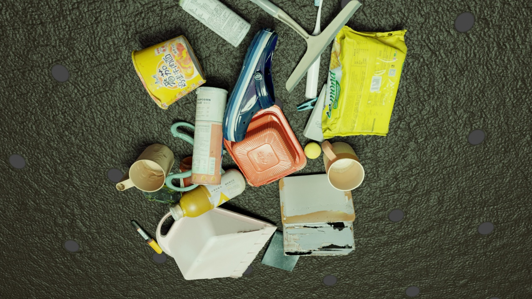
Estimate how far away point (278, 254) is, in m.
1.060
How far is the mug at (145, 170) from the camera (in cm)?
92.2
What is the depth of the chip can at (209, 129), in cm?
85.7
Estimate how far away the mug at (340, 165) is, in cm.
90.1
